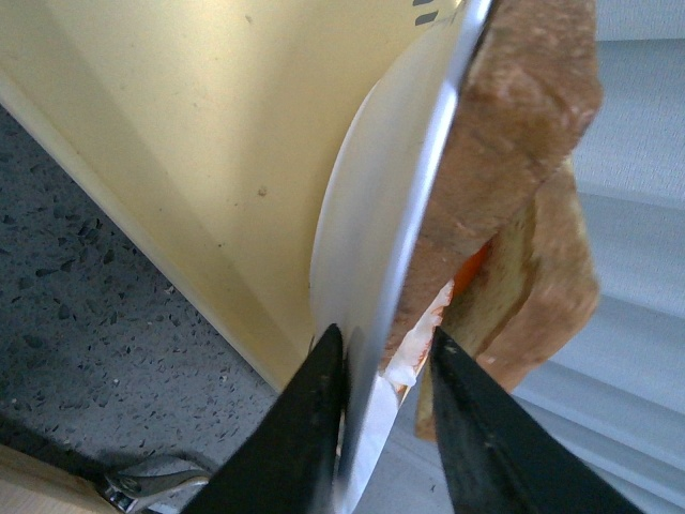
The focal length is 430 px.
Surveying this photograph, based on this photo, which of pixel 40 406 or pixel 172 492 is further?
pixel 172 492

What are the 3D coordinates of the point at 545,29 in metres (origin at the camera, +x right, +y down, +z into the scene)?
(0.032, -0.037, 0.068)

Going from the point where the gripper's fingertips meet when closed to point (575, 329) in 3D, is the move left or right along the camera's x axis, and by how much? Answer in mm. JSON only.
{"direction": "right", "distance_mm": 47}

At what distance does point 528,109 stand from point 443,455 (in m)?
0.070

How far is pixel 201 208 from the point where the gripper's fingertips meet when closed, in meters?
0.063

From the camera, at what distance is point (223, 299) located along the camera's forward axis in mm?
135

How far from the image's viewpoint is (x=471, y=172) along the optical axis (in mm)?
73

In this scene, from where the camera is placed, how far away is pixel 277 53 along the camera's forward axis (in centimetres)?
13.0

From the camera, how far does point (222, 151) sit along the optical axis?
0.123 metres

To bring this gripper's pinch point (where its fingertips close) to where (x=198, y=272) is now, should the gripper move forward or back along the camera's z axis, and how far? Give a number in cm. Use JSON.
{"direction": "forward", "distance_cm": 2.3}

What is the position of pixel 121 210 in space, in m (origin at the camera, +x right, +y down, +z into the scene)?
(-0.053, -0.013, 0.102)

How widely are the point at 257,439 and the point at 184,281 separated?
0.227 feet

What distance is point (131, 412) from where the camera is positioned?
12.4 cm

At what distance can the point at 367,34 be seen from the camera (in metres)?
0.157

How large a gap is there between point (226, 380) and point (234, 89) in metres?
0.097

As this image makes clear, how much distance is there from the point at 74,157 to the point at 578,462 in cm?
10.7

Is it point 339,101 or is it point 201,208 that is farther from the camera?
point 339,101

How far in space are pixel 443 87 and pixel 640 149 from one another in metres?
0.237

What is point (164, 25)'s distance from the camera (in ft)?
0.331

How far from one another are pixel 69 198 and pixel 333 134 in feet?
0.302

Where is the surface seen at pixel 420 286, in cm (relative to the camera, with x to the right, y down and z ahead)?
(1.5, 0.5, 8.4)

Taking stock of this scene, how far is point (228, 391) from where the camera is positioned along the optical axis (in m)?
0.155

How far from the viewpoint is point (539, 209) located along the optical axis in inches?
4.04

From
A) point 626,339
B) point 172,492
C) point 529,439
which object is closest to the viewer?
point 529,439

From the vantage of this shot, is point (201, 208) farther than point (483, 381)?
Yes

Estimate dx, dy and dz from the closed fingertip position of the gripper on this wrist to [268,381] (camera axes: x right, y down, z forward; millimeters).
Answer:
(-39, 28, 66)

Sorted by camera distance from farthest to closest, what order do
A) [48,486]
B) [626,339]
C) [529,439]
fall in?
[626,339]
[48,486]
[529,439]
